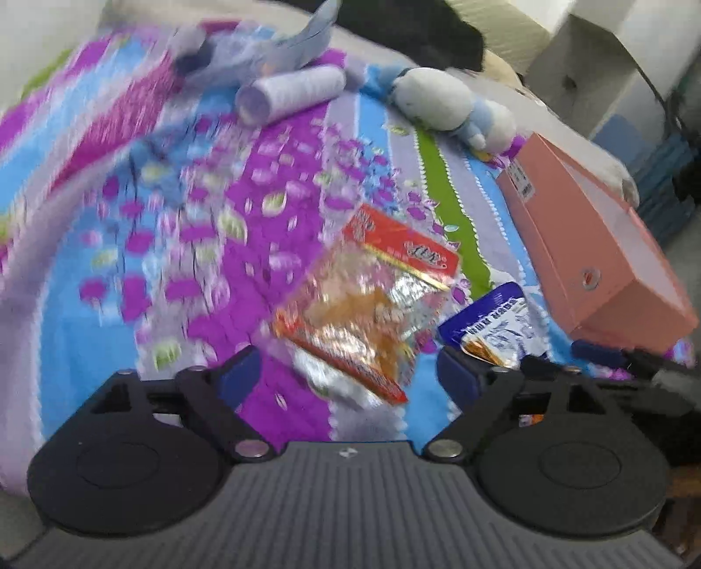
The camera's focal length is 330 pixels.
**Estimate how far from the lens the surface at [257, 118] is. Answer in cm.**
Looks like 33.7cm.

**Is the surface at [464, 182] more distant from the camera than 30cm?**
Yes

**Is the surface at [122, 116] more distant from the camera than 10cm?**
Yes

**which is nearer, the surface at [219, 72] or the surface at [83, 249]**
Closer: the surface at [83, 249]

